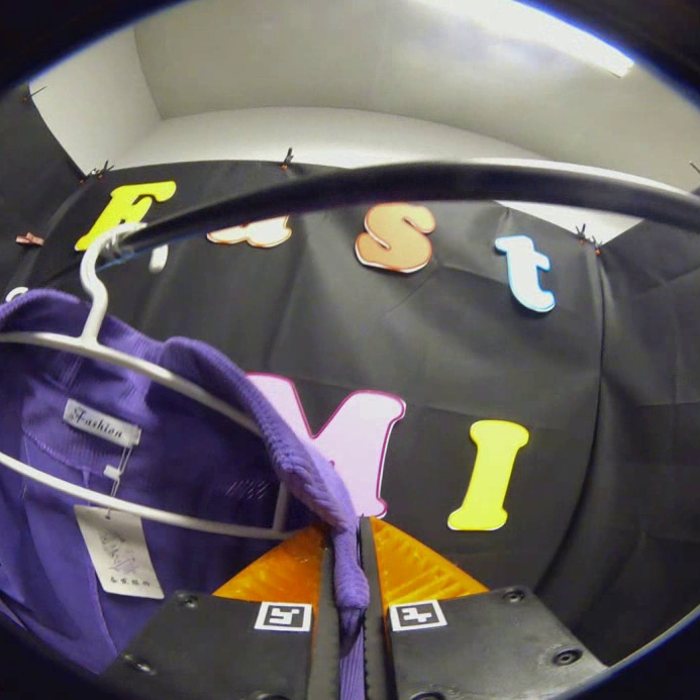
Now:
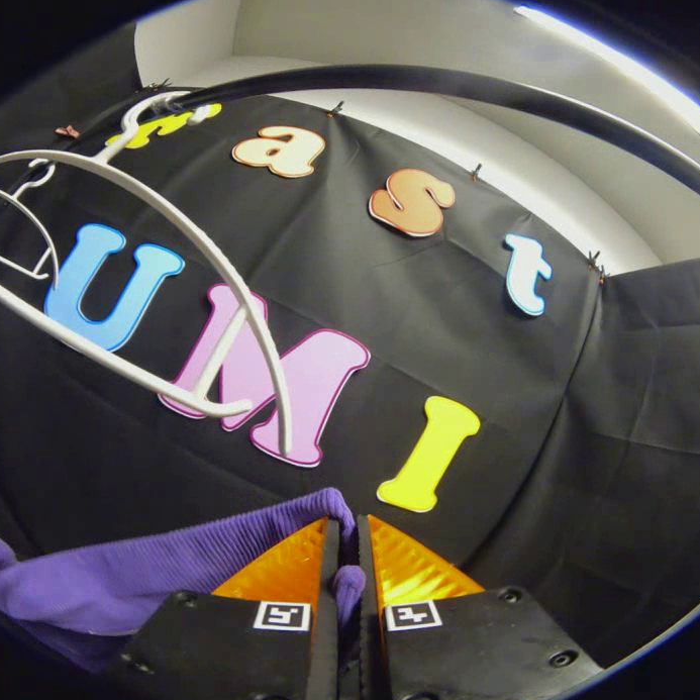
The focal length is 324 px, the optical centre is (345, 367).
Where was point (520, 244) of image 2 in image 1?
[511, 245]
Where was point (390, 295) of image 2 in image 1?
[406, 337]
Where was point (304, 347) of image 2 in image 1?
[340, 417]
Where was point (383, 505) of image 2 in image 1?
[456, 533]
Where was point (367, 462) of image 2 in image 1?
[431, 499]
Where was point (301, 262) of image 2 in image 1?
[312, 328]
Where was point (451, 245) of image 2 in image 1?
[447, 270]
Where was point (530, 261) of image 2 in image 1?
[526, 258]
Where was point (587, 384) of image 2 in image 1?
[618, 359]
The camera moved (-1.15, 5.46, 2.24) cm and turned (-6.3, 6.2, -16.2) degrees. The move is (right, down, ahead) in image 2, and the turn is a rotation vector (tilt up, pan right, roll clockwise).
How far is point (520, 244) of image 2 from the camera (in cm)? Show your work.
Match in image 1: (511, 245)
Lens distortion: too large to triangulate
Depth ≈ 78.5 cm
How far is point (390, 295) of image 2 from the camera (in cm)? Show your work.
Match in image 1: (406, 337)
Lens distortion: too large to triangulate
Depth ≈ 67.2 cm
